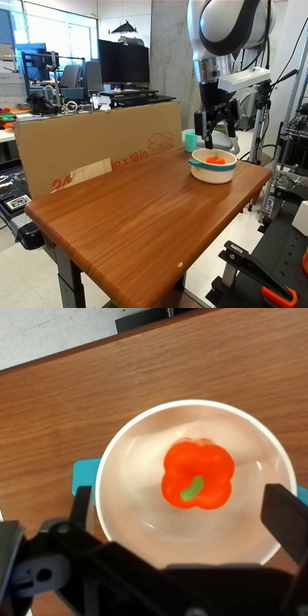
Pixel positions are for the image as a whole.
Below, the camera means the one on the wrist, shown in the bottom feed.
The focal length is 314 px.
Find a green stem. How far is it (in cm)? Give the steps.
Position in the image: (192, 488)
Edge pixels: (182, 500), (203, 477)
Size in pixels = √((203 − 182)² + (500 − 477)²) = 31 px
Real size ≈ 2.0 cm
Distance = focal length × real size / size in pixels = 314 × 2.0 / 31 = 20.3 cm
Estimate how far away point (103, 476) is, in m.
0.220
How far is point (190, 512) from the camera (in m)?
0.259
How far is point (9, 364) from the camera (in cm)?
105.3
